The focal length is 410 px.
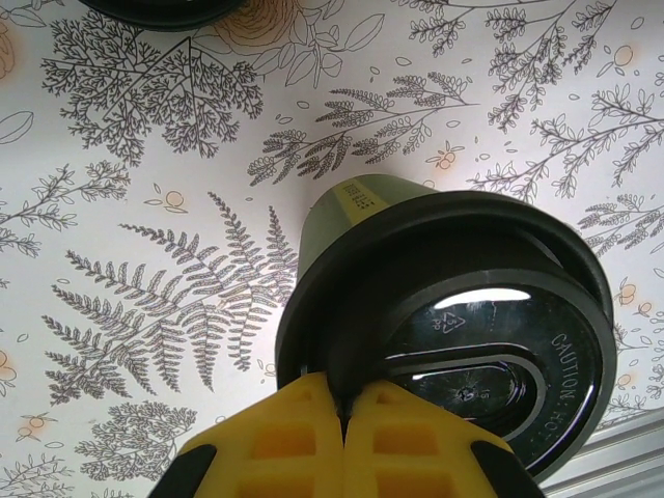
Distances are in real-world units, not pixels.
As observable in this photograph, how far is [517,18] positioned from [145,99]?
16.5 cm

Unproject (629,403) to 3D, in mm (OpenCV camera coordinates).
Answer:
(203, 106, 276)

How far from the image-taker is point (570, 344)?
0.092 meters

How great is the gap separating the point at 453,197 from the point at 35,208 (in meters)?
0.183

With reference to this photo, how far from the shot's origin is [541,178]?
0.676 ft

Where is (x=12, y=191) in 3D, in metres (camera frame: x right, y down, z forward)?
(-0.140, -0.025, 0.174)

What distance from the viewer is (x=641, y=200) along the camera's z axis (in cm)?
21.9

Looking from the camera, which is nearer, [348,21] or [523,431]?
[523,431]

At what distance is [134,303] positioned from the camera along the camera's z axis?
20.0cm

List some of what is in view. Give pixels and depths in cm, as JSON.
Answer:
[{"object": "black lid", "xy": [467, 332], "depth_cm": 8.8}]

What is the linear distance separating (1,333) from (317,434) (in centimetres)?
20.7

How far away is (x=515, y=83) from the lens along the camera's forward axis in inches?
7.35

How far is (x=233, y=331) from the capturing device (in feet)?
0.700

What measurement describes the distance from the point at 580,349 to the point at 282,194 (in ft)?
0.448

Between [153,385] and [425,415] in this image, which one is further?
[153,385]

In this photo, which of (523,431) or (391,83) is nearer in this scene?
(523,431)

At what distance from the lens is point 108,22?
0.157 metres

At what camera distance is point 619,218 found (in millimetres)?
221
